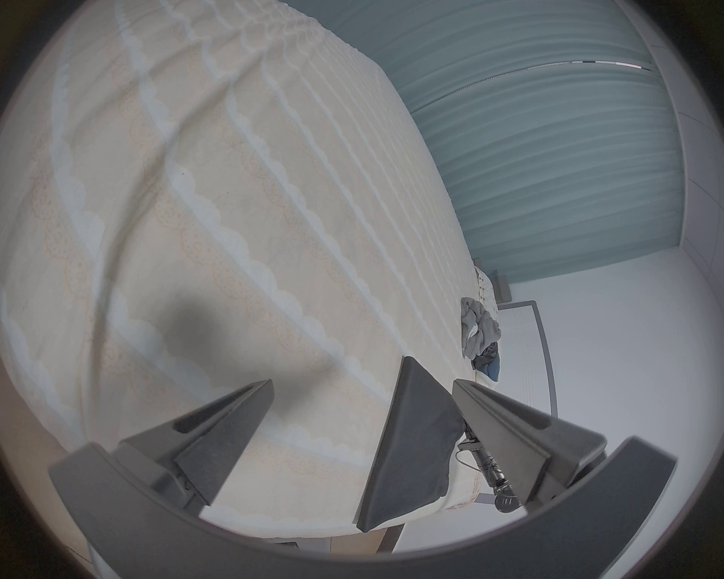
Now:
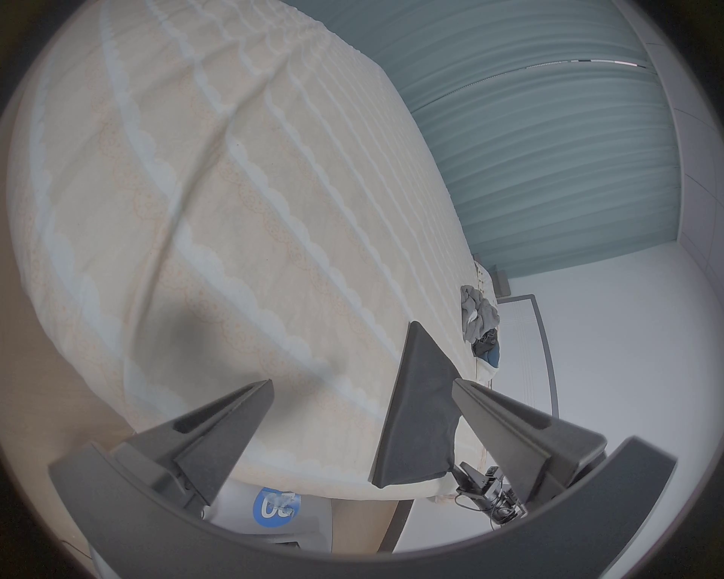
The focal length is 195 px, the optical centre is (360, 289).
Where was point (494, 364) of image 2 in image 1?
[494, 378]
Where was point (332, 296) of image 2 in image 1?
[306, 353]
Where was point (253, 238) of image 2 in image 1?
[201, 300]
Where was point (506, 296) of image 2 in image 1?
[507, 302]
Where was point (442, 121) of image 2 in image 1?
[443, 123]
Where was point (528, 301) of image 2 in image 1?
[529, 307]
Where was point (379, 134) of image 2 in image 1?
[373, 138]
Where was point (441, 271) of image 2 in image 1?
[441, 288]
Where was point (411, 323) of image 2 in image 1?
[404, 359]
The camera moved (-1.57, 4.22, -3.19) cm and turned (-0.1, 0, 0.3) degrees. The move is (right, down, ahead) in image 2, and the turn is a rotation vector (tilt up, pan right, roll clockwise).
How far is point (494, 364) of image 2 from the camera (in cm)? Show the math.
Same point in image 1: (494, 378)
Lens distortion: too large to triangulate
Estimated depth ≈ 70.2 cm
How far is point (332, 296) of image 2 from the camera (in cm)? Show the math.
Same point in image 1: (306, 353)
Lens distortion: small
Corrected for the turn = (306, 353) rotated by (0.1, 0, -0.3) degrees = (306, 353)
Shift in y = 353 - 296 = 57 px
Pixels from centre = 353 - 289 = 64 px
Depth = (focal length × move down - pixels from centre × move ahead) / shift = (195 × 4.22 - 64 × (-3.19)) / 57 = (822.9 - (-204.16)) / 57 = 1027.06 / 57 = 18.0 cm
